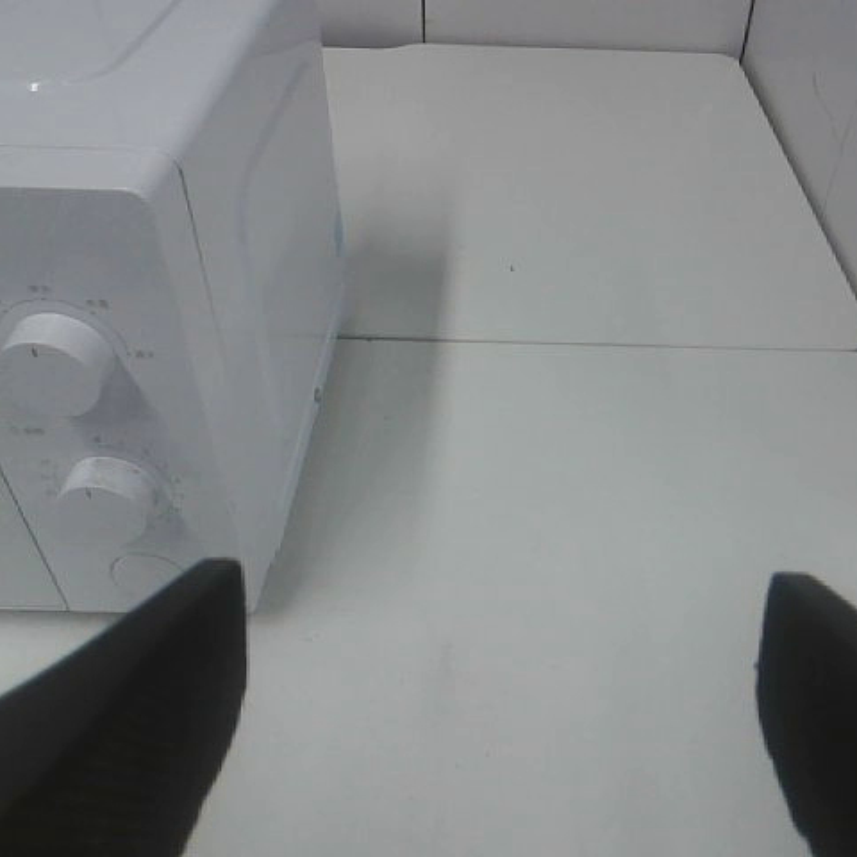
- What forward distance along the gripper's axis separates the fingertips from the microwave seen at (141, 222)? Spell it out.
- twenty centimetres
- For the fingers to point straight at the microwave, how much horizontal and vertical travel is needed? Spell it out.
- twelve centimetres left, then two centimetres up
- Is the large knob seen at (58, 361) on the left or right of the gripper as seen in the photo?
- left
